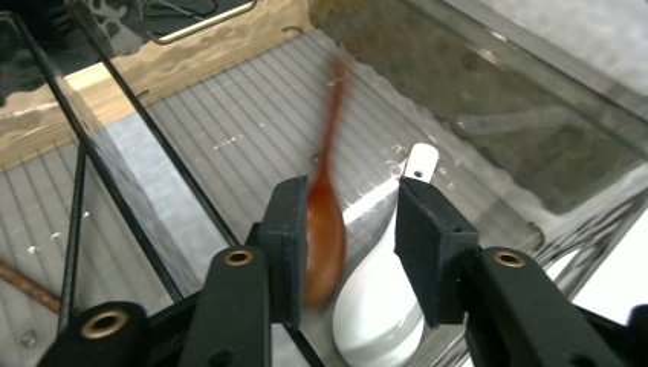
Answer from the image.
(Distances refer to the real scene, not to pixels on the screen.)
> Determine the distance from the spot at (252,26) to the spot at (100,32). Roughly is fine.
Approx. 11 centimetres.
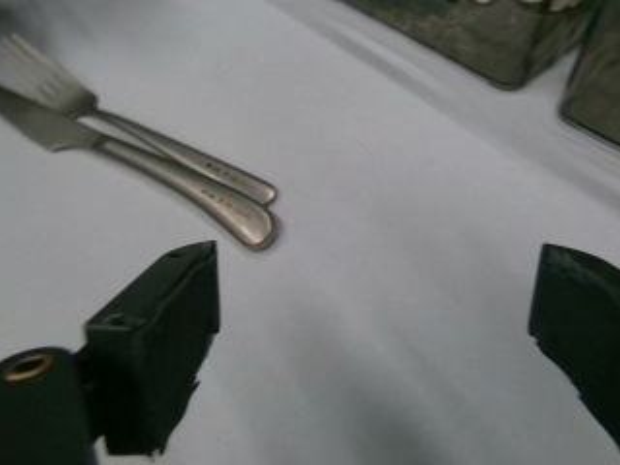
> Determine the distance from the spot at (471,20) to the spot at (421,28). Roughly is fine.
Approx. 4 centimetres.
